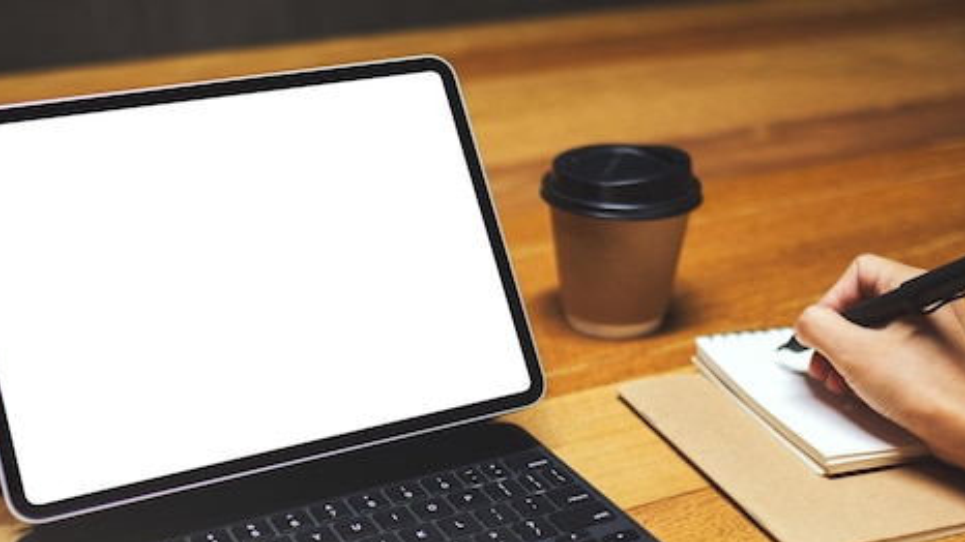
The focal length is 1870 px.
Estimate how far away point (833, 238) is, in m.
1.145
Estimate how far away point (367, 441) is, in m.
0.840
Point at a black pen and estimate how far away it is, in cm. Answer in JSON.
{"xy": [939, 286], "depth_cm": 85.2}
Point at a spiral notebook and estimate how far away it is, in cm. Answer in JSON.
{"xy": [802, 406], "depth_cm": 89.9}
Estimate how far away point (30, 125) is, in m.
0.808
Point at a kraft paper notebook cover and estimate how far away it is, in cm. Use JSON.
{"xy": [810, 493], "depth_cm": 84.8}
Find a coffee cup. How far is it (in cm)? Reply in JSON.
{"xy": [618, 234], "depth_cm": 96.6}
